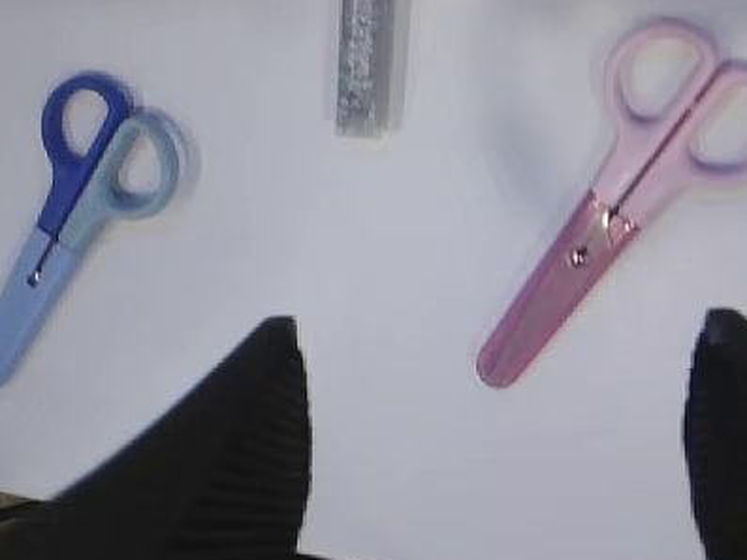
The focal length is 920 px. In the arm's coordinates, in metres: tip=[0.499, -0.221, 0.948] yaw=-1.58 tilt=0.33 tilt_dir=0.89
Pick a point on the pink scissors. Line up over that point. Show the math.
Pink scissors: pixel (633, 194)
Going straight down, the gripper lands at: (617, 121)
Gap right in the image: about 0.006 m
Gap up in the image: about -0.021 m
Image right, in the arm's axes = (cos(yaw), sin(yaw)) = (cos(-1.58), sin(-1.58)) = (-0.009, -1.000)
Image up, in the arm's axes = (-sin(yaw), cos(yaw)) = (1.000, -0.009)
Move = gap right * image right + gap up * image up = 0.006 * (-0.009, -1.000) + (-0.021) * (1.000, -0.009) = (-0.021, -0.006) m
Goal = tip + move = (0.499, -0.221) + (-0.021, -0.006) = (0.478, -0.227) m
Length of the move = sqrt((-0.021)^2 + (-0.006)^2) = 0.022 m
Already lined up (within 0.02 m)? 0.022 >= 0.02, so no
